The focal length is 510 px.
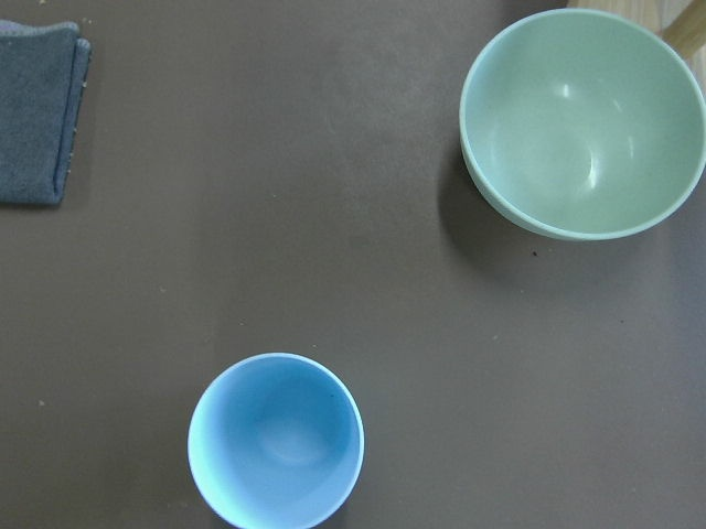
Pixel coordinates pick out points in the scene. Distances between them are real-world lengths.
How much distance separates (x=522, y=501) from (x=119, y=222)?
0.300 m

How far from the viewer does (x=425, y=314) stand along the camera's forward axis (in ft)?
1.032

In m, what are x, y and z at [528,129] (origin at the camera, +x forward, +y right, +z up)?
(0.326, 0.112, 0.085)

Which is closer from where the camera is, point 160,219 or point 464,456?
point 464,456

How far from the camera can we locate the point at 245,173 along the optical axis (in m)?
0.333

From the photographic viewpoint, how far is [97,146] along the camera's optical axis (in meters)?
0.339

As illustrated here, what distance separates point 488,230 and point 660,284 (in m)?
0.110

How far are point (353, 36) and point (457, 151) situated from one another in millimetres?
108

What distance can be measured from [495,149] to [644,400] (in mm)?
176

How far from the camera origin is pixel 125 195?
0.332 metres

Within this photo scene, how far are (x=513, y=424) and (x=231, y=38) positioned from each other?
31.3cm

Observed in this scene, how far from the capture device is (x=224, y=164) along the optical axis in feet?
1.099

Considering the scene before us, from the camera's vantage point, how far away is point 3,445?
12.00 inches

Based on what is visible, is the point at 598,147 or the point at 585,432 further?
the point at 598,147

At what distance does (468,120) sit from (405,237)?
81 millimetres

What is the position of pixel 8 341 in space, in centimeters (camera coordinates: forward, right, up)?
(31.6, -21.5, -4.9)

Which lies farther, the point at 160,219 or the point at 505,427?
the point at 160,219

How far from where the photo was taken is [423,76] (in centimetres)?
34.4

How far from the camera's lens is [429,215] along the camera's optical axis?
12.83 inches

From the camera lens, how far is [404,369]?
1.013 feet

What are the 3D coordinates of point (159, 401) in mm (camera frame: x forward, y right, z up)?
(308, -118, -84)
